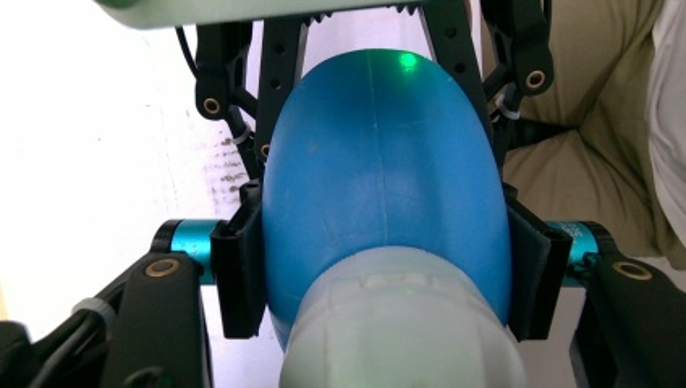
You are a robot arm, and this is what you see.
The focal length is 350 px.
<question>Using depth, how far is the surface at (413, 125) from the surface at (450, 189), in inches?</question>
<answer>The distance is about 0.7 in.</answer>
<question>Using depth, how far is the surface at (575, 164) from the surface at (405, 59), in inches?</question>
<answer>The distance is about 18.0 in.</answer>
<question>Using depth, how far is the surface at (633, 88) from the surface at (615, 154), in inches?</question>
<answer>The distance is about 3.1 in.</answer>
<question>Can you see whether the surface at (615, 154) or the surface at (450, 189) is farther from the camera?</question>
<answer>The surface at (615, 154) is deeper.</answer>
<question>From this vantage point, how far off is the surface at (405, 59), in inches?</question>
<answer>It's roughly 3.6 in from the lens.</answer>
